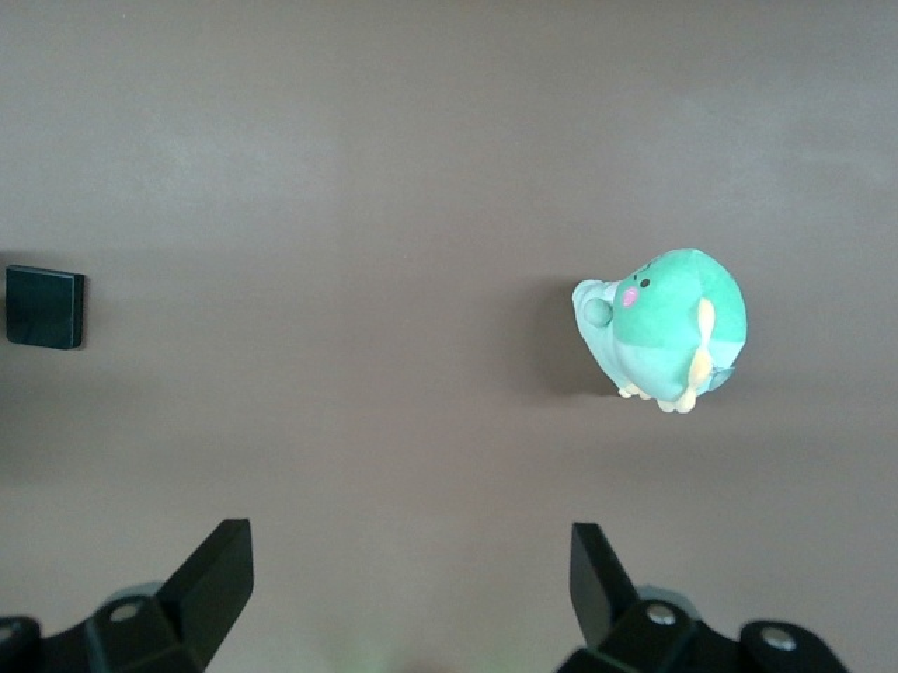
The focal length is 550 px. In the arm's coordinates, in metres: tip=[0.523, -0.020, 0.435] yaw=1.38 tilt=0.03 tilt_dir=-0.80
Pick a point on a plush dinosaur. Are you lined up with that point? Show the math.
Plush dinosaur: pixel (665, 328)
Going straight down, the gripper lands at: (446, 336)
Error right in the picture ≈ 0.175 m
Error up in the picture ≈ 0.028 m
Picture right, in the arm's axes = (cos(yaw), sin(yaw)) = (cos(1.38), sin(1.38)) = (0.190, 0.982)
Picture up, in the arm's axes = (-sin(yaw), cos(yaw)) = (-0.982, 0.190)
Move = error right × picture right + error up × picture up = 0.175 × (0.190, 0.982) + 0.028 × (-0.982, 0.190) = (0.006, 0.177) m
Target = tip + move = (0.523, -0.020) + (0.006, 0.177) = (0.529, 0.157) m
Distance to move = √(0.006² + 0.177²) = 0.177 m
Lined up (within 0.02 m)? 0.177 ≥ 0.02, so no
